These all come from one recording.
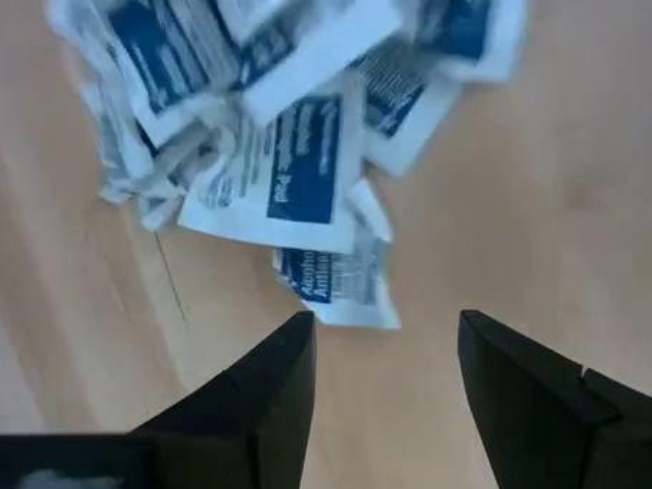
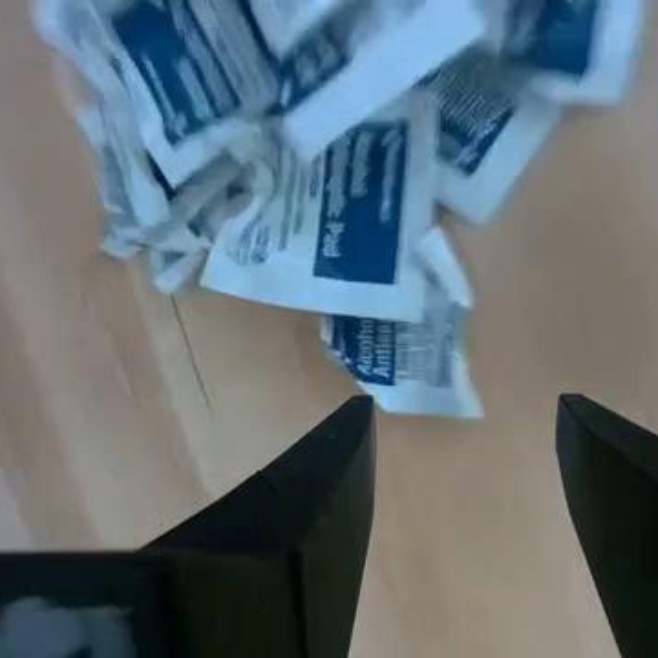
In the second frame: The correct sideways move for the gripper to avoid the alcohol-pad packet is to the left.
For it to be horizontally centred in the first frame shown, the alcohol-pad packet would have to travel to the left.
